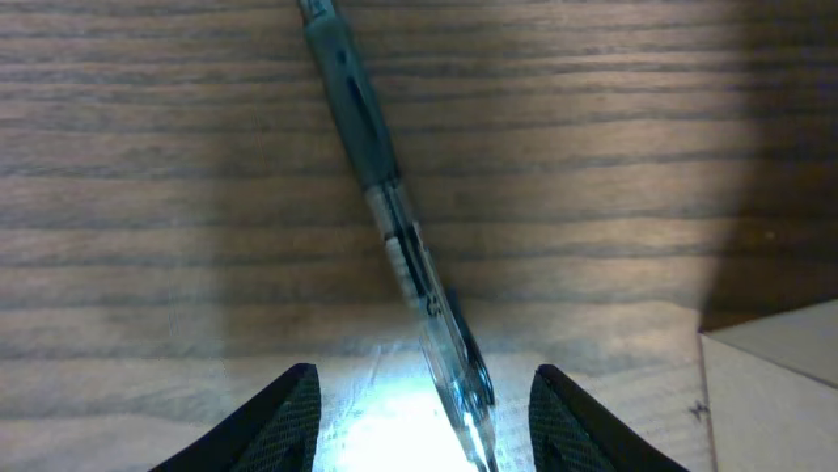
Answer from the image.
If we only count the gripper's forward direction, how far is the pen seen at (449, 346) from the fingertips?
0.020 metres or so.
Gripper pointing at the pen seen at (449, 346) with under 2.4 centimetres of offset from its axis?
yes
